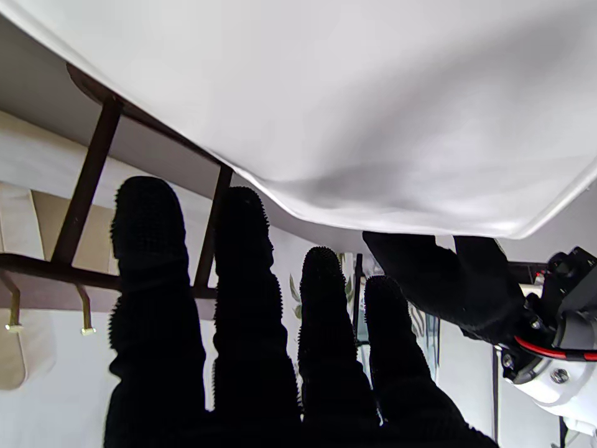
What's the depth of the spot at (516, 424) in this frame? -> 232.6 centimetres
For this image, is the spot at (97, 424) less than 60 centimetres away from the camera? True or false? -> true
If I'm looking through this camera, how far away is the spot at (87, 293)? -> 27.8 centimetres
Find the distance between the spot at (55, 139) and the camera. -> 43.4 centimetres
Find the distance between the spot at (83, 417) and the camera. -> 42.6 centimetres
So how far away from us is the spot at (473, 312) in this picture? -> 24.5 centimetres
